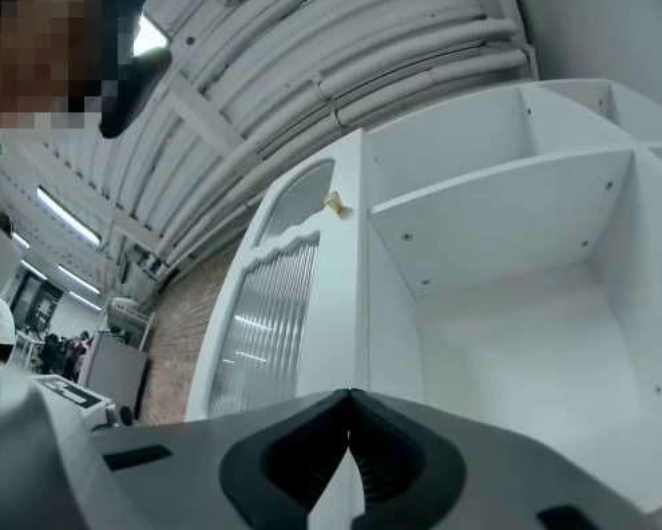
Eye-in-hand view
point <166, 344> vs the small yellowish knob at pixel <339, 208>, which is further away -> Point <166, 344>
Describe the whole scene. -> A wide-angle view looks up at an empty white cabinet whose door has ribbed glass panels and a small gold-coloured knob. Above is a white ceiling with pipes and strip lights, and a brick wall runs behind the cabinet on the left. A gripper with black fingertips fills the bottom of the view, and part of a person, blurred out by pixels, is in the top left corner.
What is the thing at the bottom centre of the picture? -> A gripper's black fingertips
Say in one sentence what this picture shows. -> A gripper with black fingertips is in front of a white cabinet with an open door, in a room with a white beamed ceiling.
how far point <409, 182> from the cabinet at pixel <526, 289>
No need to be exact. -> 0.39 m
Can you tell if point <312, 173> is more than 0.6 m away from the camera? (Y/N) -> N
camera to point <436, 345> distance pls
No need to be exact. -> 0.33 m
